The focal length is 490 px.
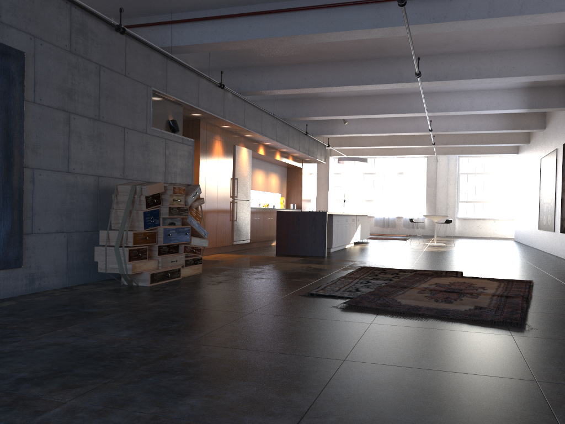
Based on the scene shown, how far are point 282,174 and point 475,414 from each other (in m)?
14.1

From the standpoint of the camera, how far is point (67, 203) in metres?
5.68

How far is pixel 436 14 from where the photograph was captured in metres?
6.46

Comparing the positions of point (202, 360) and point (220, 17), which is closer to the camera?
point (202, 360)

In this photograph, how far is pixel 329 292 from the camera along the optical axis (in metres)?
5.56

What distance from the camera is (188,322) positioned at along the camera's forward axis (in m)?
4.00

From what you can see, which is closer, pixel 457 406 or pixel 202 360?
pixel 457 406

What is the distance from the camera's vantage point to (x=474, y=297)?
5349 mm

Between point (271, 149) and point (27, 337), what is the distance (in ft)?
34.3

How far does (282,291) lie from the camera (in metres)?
5.68

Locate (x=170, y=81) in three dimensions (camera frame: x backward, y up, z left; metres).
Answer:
(-7.67, 2.21, 2.09)

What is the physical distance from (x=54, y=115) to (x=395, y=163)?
775 inches

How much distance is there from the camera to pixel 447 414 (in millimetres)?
2262

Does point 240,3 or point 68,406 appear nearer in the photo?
point 68,406

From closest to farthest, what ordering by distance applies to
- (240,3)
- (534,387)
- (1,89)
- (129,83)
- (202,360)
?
1. (534,387)
2. (202,360)
3. (1,89)
4. (129,83)
5. (240,3)

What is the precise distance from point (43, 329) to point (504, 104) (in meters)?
11.0

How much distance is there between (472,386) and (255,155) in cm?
1097

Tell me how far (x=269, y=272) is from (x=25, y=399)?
523cm

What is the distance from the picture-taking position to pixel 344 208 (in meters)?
22.1

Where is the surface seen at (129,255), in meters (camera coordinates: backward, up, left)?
(-5.73, -0.39, 2.03)

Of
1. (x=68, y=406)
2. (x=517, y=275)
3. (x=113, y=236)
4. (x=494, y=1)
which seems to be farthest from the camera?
(x=517, y=275)

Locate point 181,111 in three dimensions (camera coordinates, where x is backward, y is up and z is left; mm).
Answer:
(-8209, 1862, 2052)

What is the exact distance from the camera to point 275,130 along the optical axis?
1232 centimetres
